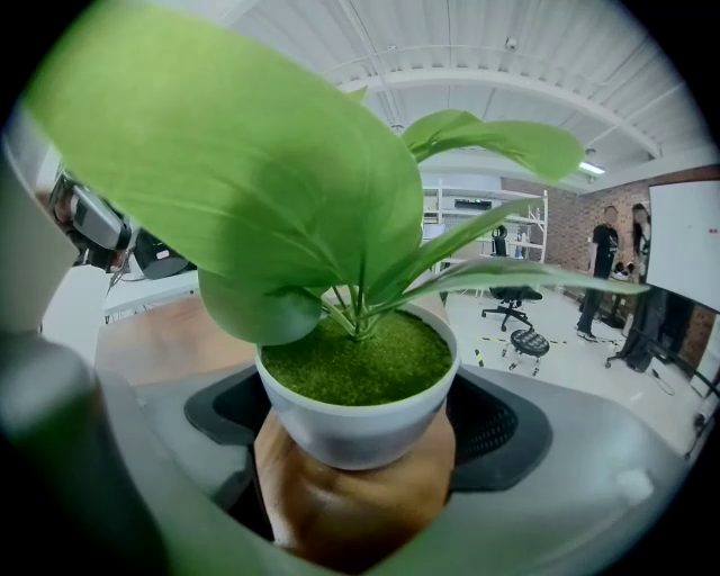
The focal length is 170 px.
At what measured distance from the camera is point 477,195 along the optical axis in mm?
2458

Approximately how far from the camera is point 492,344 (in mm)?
1379

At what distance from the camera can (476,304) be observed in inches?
87.92

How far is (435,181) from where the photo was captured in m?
3.281

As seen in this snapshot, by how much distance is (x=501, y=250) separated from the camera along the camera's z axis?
58.55 inches

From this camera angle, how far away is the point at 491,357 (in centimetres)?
122.9

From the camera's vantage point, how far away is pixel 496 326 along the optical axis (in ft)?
5.431

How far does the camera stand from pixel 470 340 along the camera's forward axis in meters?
1.495
